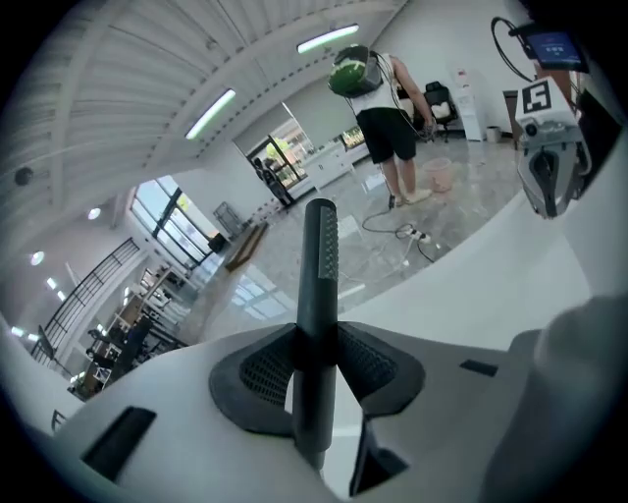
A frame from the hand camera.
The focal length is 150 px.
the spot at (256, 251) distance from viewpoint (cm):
310.2
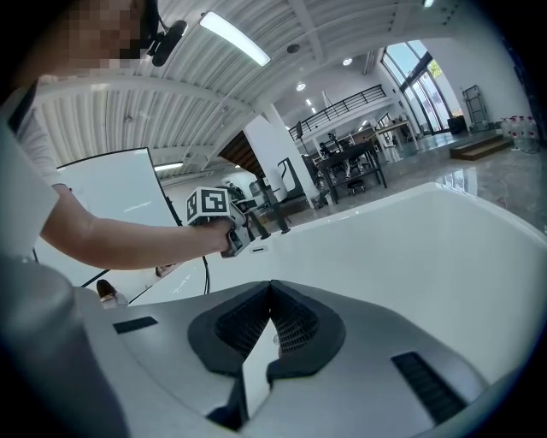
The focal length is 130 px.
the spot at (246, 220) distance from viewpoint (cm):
34.2
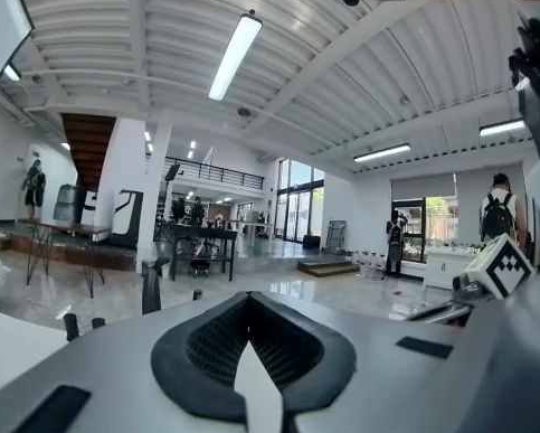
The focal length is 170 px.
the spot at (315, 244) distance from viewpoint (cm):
582.1
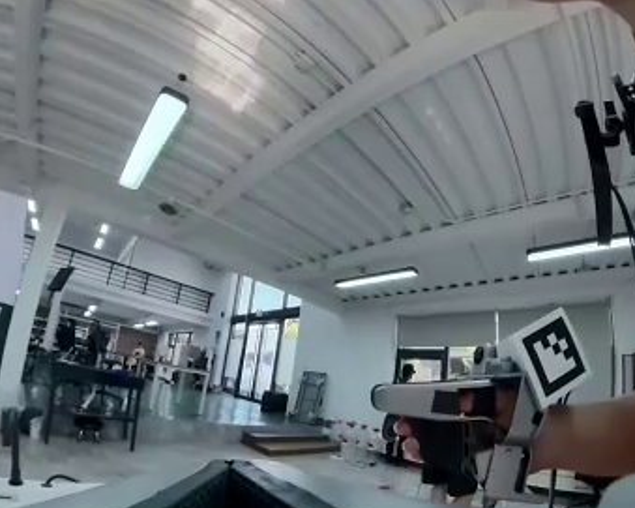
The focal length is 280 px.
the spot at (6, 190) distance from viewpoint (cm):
208.8
